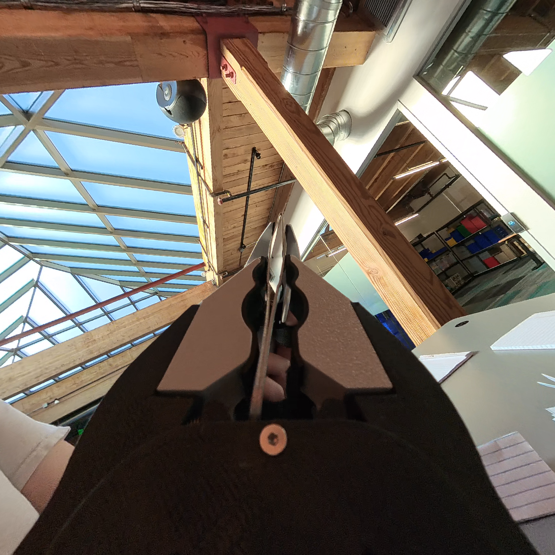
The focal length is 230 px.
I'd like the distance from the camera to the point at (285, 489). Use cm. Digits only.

4.3

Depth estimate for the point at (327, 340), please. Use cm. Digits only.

7.8

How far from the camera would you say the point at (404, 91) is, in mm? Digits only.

1835

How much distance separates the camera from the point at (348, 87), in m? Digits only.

2.221

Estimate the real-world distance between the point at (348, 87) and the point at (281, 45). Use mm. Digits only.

967

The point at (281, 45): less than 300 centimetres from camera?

Yep.

